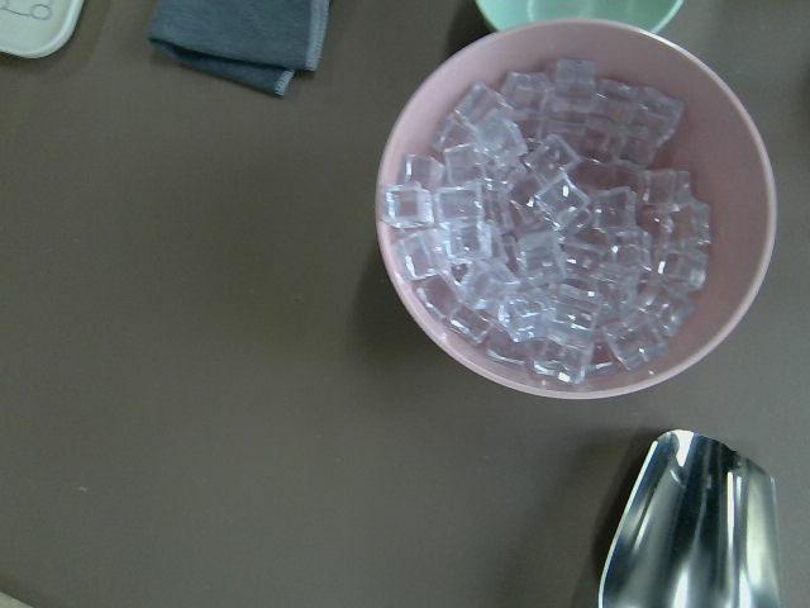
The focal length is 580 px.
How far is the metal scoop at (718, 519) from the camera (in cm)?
33.1
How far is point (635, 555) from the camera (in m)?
0.340
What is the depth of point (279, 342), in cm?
41.2
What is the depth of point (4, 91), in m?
0.463
